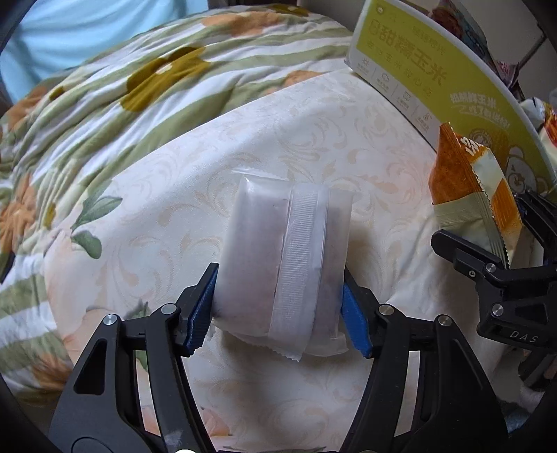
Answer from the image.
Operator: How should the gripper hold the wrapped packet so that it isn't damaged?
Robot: Gently, by its sides
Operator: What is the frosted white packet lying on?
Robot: The frosted white packet is lying on a cream fabric with a leafy pattern.
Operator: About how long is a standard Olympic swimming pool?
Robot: 50 metres
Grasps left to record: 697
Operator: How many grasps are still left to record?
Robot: There are 697 grasps left to record.
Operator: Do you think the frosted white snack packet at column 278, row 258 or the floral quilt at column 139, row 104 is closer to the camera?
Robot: the frosted white snack packet
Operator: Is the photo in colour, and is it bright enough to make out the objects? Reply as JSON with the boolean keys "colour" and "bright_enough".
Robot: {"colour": true, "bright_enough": true}
